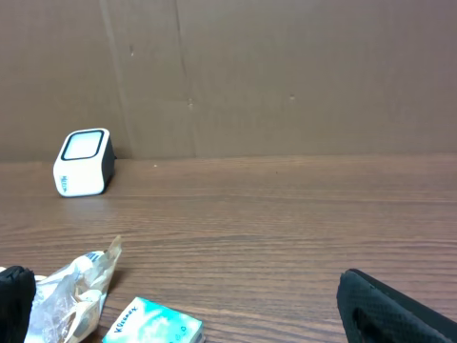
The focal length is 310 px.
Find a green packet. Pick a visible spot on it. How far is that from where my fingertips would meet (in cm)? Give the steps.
Where the fingertips would meet: at (190, 283), depth ~ 9.5 cm
Green packet: at (149, 323), depth ~ 26.5 cm
Forward = object depth - fingertip depth = 26.5 - 9.5 = 17.0 cm
Right of the fingertips ~ -3.6 cm
Down from the fingertips ~ 9.7 cm
Total distance = sqrt(forward**2 + right**2 + down**2) = sqrt(17.0**2 + (-3.6)**2 + 9.7**2) = 19.9 cm
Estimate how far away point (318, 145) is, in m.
0.58
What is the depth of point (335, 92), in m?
0.54
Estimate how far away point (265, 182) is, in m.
0.52
